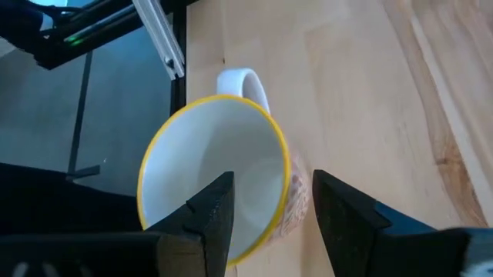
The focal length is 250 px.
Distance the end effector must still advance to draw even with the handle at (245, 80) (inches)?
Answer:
About 2.1 in.
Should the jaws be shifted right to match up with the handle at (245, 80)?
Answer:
No.
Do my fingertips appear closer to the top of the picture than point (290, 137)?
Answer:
No.
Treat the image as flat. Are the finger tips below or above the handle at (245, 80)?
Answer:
Below.
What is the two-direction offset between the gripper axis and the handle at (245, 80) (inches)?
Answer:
0.6 in to the left; 1.4 in up.
